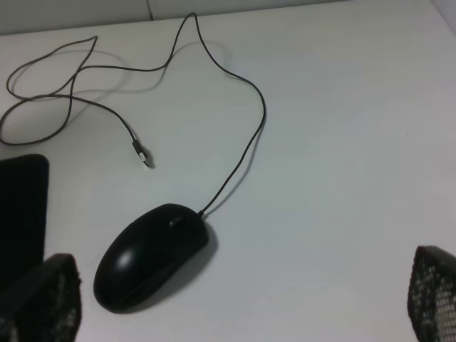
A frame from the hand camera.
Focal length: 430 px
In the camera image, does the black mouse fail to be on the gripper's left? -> No.
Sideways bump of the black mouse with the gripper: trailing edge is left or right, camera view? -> Right.
